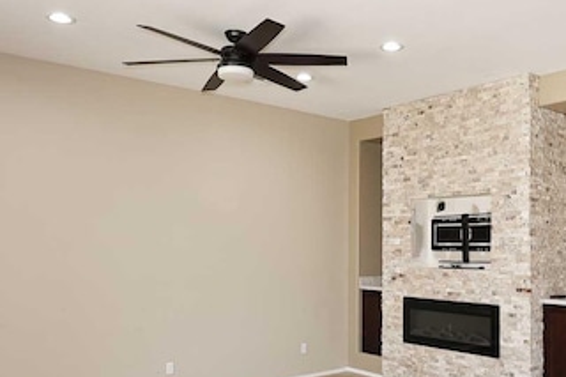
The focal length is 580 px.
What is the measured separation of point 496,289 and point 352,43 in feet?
8.72

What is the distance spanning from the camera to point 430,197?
20.0 feet

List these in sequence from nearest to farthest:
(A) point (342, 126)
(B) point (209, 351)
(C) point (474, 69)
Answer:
(C) point (474, 69)
(B) point (209, 351)
(A) point (342, 126)

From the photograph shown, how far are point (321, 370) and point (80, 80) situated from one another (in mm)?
4189

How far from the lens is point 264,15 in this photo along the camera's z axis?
4212mm

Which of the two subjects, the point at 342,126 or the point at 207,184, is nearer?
the point at 207,184

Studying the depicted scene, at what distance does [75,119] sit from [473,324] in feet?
14.0

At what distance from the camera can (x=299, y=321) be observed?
22.6 ft

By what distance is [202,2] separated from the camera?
160 inches

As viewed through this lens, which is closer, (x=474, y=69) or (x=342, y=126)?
(x=474, y=69)

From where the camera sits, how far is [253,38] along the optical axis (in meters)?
3.84

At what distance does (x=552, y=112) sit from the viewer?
543 centimetres

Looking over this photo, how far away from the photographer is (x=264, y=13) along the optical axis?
418cm

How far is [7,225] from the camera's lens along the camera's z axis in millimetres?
5208

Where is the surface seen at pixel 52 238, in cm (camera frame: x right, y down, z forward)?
(-202, 46, 540)

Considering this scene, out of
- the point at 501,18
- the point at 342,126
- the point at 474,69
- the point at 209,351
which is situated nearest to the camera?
the point at 501,18

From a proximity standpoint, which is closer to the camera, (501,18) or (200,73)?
(501,18)

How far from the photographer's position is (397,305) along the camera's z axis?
6.38 m

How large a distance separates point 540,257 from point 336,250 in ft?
9.20

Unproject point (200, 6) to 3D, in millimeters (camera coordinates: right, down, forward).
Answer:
(-535, -1224, 4124)

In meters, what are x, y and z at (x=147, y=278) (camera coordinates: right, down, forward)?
(-1.31, 0.91, 5.86)

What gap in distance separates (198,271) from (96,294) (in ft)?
3.46

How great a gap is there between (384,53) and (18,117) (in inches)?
126
